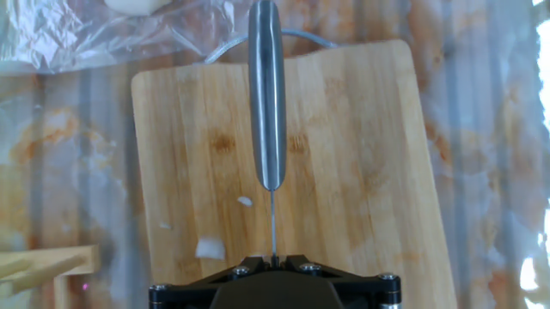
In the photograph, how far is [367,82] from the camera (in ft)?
1.078

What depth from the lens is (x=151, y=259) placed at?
0.314 m

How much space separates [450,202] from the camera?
1.111 ft

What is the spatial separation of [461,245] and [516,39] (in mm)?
193

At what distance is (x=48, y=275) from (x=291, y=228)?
179 mm

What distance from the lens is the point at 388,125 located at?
1.068ft

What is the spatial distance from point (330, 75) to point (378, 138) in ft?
0.218

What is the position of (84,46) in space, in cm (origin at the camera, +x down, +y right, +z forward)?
(-9.9, -16.8, 33.9)

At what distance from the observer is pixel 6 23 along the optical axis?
1.111ft

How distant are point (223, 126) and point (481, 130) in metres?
0.226

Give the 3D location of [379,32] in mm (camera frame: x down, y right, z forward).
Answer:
(-115, 91, 350)

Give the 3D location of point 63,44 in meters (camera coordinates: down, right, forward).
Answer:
(-0.101, -0.187, 0.339)

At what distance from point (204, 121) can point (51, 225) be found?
0.519ft

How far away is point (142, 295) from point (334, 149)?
20.2 centimetres

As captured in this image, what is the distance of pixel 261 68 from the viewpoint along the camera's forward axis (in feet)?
0.537

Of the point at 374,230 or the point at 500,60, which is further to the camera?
the point at 500,60

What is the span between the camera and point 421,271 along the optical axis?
316 mm

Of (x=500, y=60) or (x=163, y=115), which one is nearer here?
(x=163, y=115)

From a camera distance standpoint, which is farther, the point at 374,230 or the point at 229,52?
the point at 229,52

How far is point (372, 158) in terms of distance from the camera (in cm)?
32.3

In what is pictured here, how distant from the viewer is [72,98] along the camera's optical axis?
340 millimetres
